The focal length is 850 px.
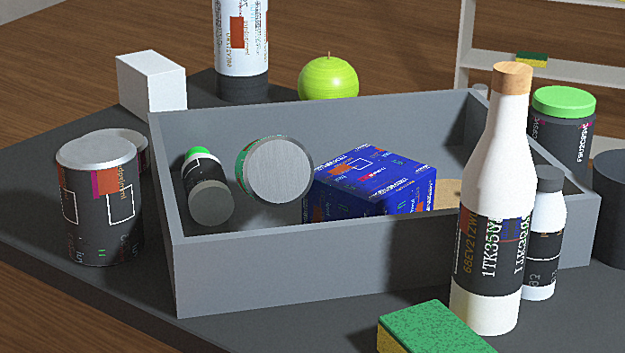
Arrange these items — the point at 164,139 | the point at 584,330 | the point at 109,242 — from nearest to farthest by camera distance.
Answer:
the point at 584,330
the point at 109,242
the point at 164,139

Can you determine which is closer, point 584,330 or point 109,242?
point 584,330

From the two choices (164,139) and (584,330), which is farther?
(164,139)

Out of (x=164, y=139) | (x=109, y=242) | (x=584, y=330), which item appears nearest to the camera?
(x=584, y=330)

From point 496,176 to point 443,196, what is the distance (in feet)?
0.911

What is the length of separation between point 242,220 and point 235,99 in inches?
13.59

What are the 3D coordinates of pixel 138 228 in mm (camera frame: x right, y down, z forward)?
(-168, 50, 824)

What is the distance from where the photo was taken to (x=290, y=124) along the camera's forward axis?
1011 mm

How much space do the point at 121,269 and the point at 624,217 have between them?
47.6 centimetres

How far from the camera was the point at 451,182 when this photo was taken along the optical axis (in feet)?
3.201

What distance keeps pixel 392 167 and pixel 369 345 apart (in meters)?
0.223

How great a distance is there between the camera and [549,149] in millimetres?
962

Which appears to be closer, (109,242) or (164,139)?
(109,242)

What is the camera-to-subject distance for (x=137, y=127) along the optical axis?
1123mm

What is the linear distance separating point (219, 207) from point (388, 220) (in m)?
0.204

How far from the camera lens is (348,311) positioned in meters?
0.760

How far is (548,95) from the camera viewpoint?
96.9cm

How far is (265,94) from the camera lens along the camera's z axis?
122.5 cm

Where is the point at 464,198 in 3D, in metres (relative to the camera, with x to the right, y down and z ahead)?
(0.124, 0.018, 0.695)

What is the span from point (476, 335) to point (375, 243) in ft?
0.430

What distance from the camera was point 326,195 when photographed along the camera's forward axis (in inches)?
33.36

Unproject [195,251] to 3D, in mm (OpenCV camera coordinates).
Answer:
(-99, 63, 720)

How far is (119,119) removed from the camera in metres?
1.149
